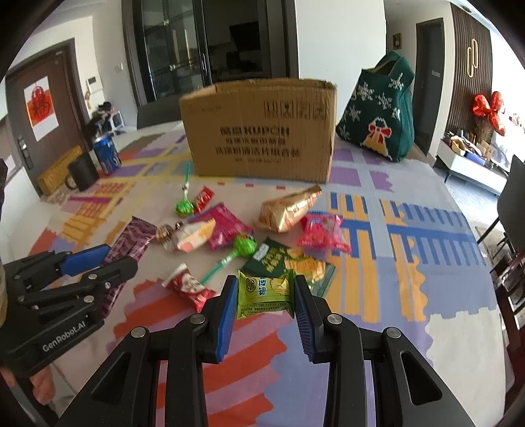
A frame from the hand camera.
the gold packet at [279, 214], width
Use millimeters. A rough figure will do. 35 mm
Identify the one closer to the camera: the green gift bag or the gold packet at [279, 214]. The gold packet
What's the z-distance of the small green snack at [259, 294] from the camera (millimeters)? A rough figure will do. 103 mm
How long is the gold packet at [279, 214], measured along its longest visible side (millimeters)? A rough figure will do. 75 mm
